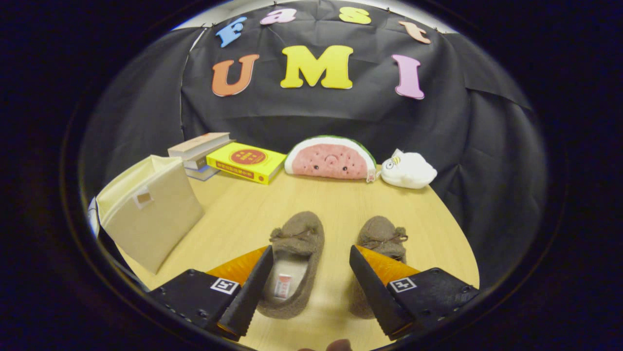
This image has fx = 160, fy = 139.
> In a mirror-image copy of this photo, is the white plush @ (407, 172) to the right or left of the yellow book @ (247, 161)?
Left
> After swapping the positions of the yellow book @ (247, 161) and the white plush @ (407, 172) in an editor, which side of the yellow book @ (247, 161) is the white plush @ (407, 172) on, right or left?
Left
